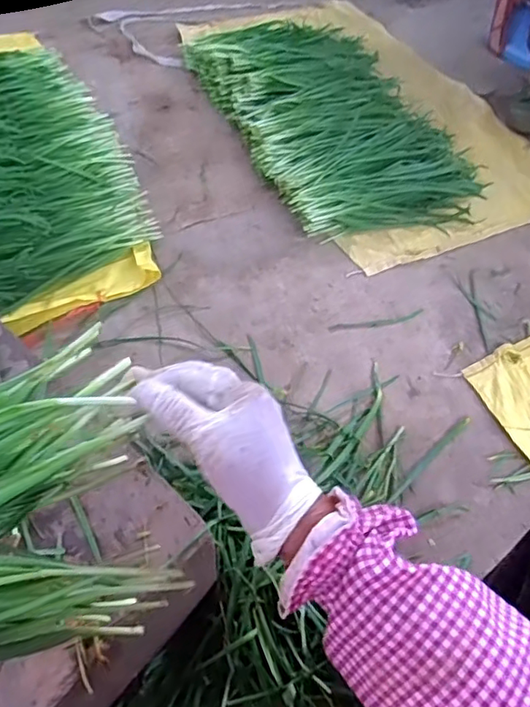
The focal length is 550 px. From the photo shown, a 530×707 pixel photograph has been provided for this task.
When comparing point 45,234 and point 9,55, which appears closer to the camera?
point 45,234

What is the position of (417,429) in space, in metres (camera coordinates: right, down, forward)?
(0.227, 0.114, 0.822)

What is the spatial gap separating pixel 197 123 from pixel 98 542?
101.5 centimetres

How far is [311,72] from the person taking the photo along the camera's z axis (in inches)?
46.89

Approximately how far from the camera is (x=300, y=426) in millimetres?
811

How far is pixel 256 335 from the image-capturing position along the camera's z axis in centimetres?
91.0

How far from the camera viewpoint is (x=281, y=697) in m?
0.59

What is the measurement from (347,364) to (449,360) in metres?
0.17

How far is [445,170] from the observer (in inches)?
43.69

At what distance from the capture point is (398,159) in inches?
42.94

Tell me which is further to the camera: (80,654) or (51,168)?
(51,168)

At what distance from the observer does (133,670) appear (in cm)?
60.9

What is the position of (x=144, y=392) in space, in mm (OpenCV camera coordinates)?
(-69, 22, 313)

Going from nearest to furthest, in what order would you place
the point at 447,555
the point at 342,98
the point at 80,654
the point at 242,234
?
the point at 80,654 < the point at 447,555 < the point at 242,234 < the point at 342,98

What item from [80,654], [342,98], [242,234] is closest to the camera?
[80,654]

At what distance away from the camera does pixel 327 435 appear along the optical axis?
80.6cm

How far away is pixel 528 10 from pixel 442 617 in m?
1.53

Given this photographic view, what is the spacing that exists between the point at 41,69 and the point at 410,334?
1021 mm

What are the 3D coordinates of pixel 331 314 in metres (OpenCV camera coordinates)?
(0.114, -0.067, 0.943)

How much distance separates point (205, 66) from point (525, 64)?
0.81m

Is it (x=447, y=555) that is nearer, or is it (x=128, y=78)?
(x=447, y=555)

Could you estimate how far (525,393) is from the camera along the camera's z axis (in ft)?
2.83

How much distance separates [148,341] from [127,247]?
0.20 m
